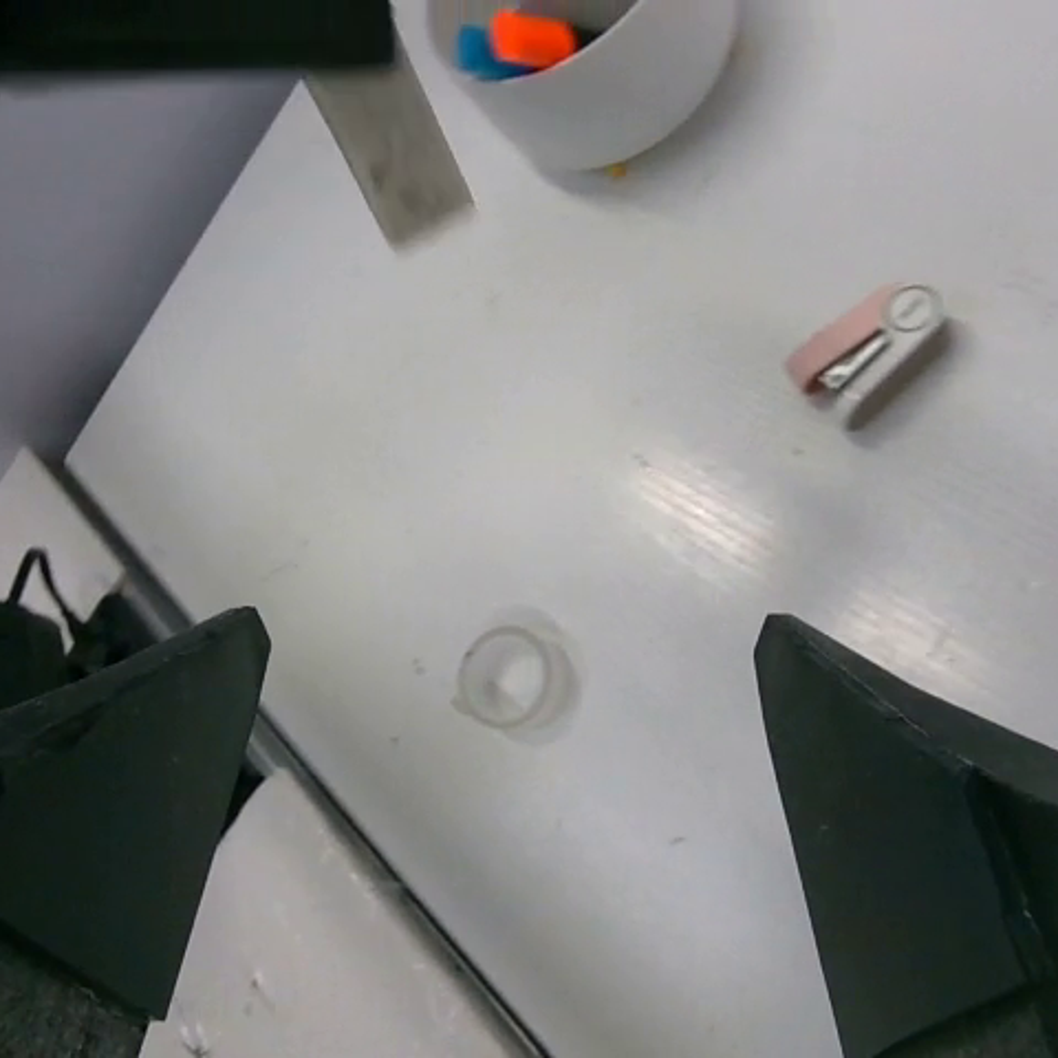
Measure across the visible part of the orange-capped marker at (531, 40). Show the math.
Real size ≈ 4.1 cm
Edges: (491, 32), (577, 50)
Size in pixels = √((577 - 491)² + (50 - 32)²) = 88 px
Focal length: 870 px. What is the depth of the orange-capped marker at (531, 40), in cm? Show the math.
Depth = focal length × real size / size in pixels = 870 × 4.1 / 88 = 40.5 cm
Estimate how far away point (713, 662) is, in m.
0.383
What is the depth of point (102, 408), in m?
0.671
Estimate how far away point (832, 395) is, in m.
0.388
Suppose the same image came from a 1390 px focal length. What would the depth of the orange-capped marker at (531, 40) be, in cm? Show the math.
Depth = focal length × real size / size in pixels = 1390 × 4.1 / 88 = 64.8 cm
